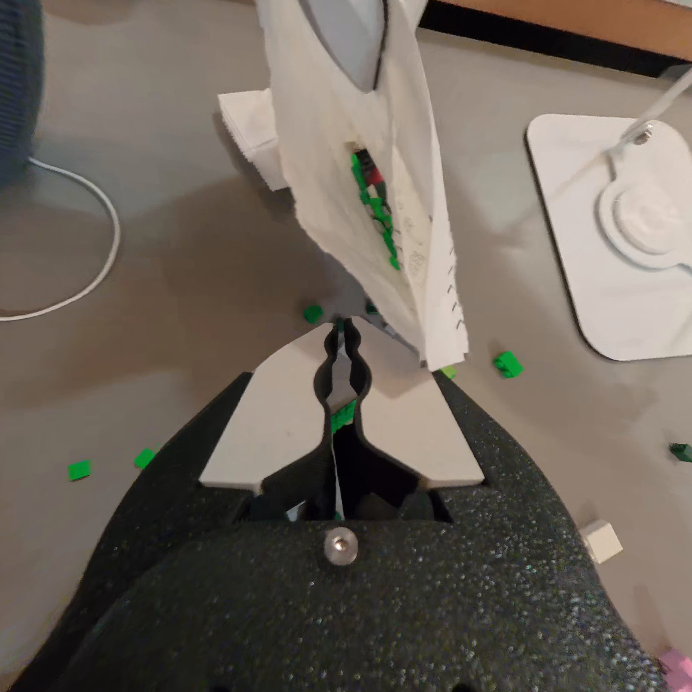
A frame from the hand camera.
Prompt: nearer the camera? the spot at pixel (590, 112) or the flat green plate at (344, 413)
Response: The flat green plate at (344, 413).

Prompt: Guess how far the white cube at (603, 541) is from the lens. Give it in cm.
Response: 17.8 cm.

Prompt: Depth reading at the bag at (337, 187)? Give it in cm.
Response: 10.0 cm.

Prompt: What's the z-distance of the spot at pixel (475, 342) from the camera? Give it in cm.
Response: 20.6 cm.

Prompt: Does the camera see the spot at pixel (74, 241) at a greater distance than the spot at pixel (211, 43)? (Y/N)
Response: N.

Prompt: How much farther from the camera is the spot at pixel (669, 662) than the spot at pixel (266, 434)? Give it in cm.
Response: 9.5 cm.

